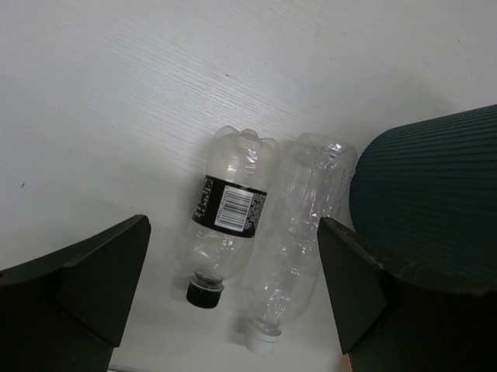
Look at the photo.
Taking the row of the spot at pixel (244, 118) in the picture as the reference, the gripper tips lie below it.
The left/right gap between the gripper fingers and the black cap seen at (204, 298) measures 1.1 inches to the left.
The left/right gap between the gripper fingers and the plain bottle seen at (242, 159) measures 0.2 inches to the right.
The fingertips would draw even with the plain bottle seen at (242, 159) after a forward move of 3.7 inches.
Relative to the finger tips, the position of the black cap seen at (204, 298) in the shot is lower.
